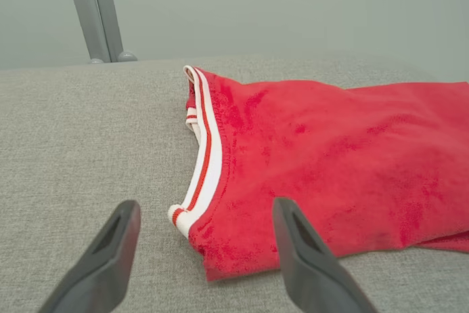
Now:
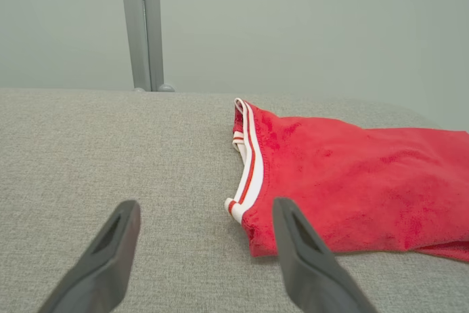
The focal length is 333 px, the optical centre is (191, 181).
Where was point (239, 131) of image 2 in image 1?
[193, 107]
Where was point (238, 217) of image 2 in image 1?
[184, 232]
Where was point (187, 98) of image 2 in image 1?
[137, 69]
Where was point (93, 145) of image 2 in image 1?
[17, 142]
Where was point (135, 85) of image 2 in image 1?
[91, 55]
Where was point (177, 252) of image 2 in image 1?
hidden
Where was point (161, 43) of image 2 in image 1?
[114, 5]
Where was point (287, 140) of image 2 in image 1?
[252, 114]
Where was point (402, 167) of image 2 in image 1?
[394, 139]
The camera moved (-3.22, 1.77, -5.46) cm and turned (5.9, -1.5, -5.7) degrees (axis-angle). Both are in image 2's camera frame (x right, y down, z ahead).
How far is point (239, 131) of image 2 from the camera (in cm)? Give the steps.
Match in image 1: (193, 107)
Lens distortion: small
Corrected for the turn = (193, 107) rotated by (-5.9, 1.5, 5.7) degrees = (207, 143)
Shift in x = 207 − 239 = -32 px
Pixels from centre = 207 − 191 = 16 px
Depth = (focal length × move right − pixels from centre × move ahead) / shift = (333 × (-3.22) − 16 × (-5.46)) / (-32) = (-1072.26 − (-87.36)) / (-32) = -984.9 / (-32) = 30.8 cm
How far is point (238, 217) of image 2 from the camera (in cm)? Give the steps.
Match in image 1: (184, 232)
Lens distortion: small
Corrected for the turn = (184, 232) rotated by (-5.9, 1.5, 5.7) degrees = (186, 267)
Shift in x = 186 − 238 = -52 px
Pixels from centre = 186 − 191 = -5 px
Depth = (focal length × move right − pixels from centre × move ahead) / shift = (333 × (-3.22) − (-5) × (-5.46)) / (-52) = (-1072.26 − 27.3) / (-52) = -1099.56 / (-52) = 21.1 cm
